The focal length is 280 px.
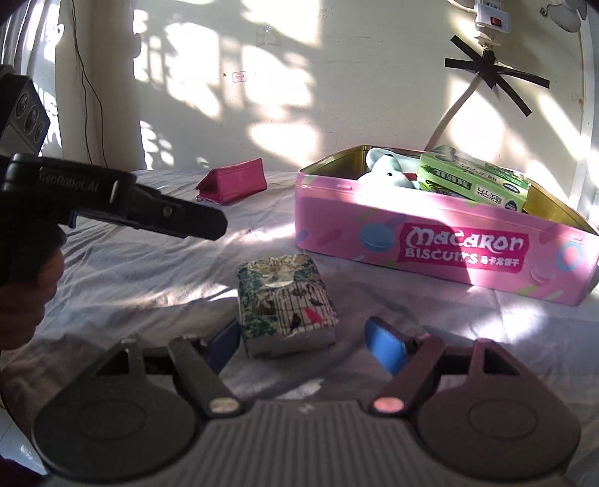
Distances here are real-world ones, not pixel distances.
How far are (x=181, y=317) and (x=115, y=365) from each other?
0.396 feet

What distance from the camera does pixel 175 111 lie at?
1.851 feet

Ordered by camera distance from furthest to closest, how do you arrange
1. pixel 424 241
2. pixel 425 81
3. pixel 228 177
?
pixel 425 81 → pixel 228 177 → pixel 424 241

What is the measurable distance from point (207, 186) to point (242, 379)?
31.7cm

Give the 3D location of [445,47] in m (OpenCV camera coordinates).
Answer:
(0.253, -0.383, 0.352)

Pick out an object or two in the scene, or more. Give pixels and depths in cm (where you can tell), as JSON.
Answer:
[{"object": "taped cable", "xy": [486, 70]}, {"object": "green carton", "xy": [471, 179], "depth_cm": 23.7}, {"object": "sunlit wall", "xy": [336, 94], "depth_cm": 46.4}, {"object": "red pouch", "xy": [234, 182], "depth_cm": 38.0}, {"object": "striped bed sheet", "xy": [122, 277], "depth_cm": 22.5}, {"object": "pale plush toy", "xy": [389, 168], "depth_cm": 29.4}]

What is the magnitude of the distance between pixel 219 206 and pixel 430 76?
43.3cm

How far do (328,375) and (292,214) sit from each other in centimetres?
22.8

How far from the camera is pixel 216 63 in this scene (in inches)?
18.91

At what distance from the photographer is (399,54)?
388 millimetres

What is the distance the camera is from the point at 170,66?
501 mm

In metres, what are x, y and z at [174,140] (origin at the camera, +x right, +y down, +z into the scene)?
(-0.336, -0.298, 0.607)

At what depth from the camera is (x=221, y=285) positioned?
0.216m

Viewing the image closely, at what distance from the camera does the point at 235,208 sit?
35.7cm

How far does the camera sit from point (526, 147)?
392mm

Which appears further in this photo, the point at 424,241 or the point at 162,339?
the point at 424,241

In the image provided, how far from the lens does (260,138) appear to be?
552mm

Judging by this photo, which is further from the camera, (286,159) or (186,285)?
(286,159)
